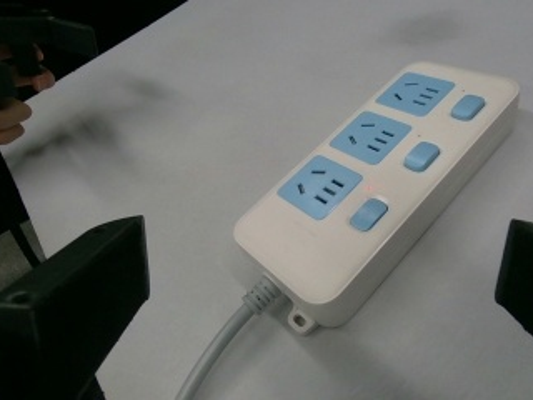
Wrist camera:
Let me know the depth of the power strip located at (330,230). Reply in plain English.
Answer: Seen from the camera, the power strip located at (330,230) lies at a depth of 16.9 cm.
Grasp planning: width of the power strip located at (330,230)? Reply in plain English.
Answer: The width of the power strip located at (330,230) is 7.4 cm.
